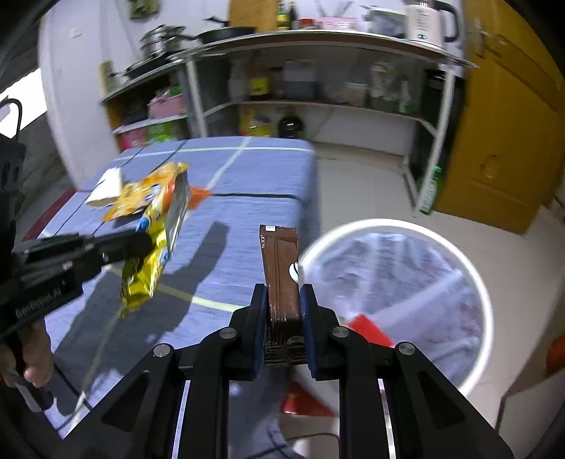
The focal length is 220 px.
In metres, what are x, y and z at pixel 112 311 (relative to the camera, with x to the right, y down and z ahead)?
(-0.175, 0.077, 0.166)

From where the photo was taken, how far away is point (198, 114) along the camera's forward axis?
0.811m

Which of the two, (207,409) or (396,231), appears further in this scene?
(396,231)

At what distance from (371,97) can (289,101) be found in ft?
1.307

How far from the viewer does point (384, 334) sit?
293 mm

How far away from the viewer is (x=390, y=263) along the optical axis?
285mm

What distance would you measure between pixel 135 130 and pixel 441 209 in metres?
1.745

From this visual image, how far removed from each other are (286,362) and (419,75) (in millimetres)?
1243

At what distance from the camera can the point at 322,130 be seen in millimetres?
1138

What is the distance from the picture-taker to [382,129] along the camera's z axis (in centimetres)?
102.5

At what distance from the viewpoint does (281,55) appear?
0.812 meters

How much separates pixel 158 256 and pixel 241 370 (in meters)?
0.111

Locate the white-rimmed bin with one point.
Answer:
[473,275]

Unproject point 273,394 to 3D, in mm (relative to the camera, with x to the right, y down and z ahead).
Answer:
(-6, 123, 139)

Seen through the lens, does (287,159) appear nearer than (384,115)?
Yes

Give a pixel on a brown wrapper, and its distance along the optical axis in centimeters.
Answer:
(281,268), 12.8 centimeters

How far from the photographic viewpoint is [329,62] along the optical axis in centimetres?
83.3

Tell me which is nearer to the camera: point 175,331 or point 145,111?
point 175,331

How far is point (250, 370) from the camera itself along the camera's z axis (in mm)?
62
